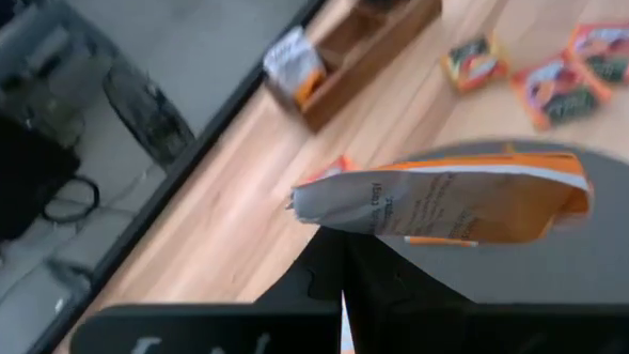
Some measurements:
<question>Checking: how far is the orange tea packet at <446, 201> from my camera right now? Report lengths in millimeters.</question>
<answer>approx. 84 mm</answer>
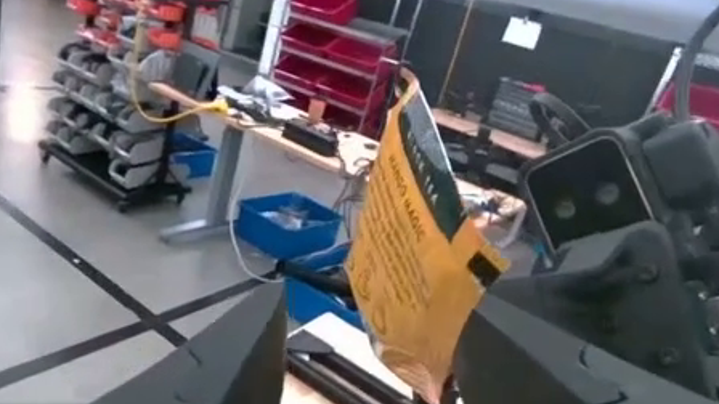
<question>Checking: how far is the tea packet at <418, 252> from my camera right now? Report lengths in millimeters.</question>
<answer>approx. 105 mm</answer>
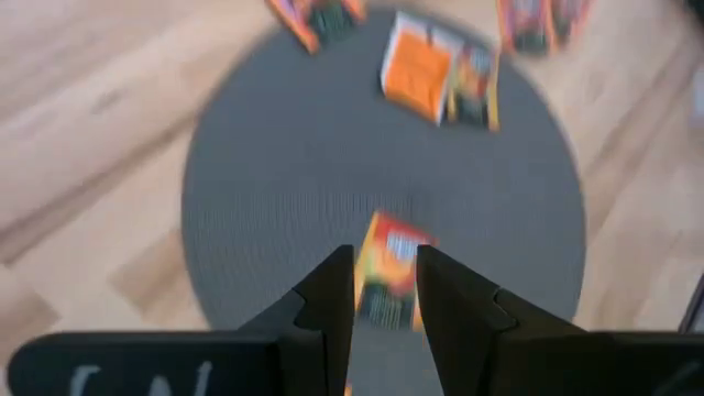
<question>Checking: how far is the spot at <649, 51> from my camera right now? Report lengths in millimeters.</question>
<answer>approx. 453 mm</answer>
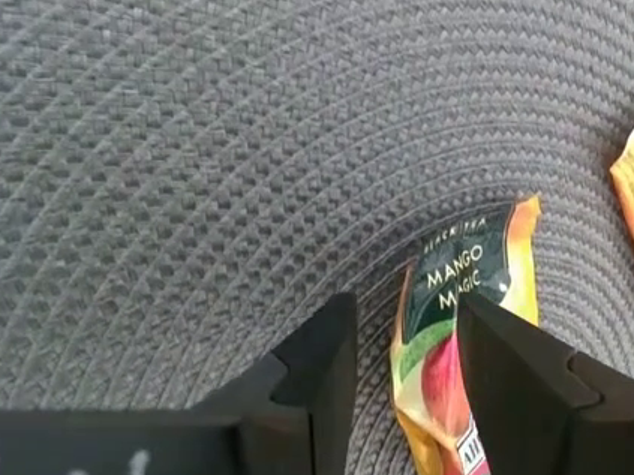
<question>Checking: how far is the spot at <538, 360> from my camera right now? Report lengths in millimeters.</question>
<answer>approx. 68 mm</answer>
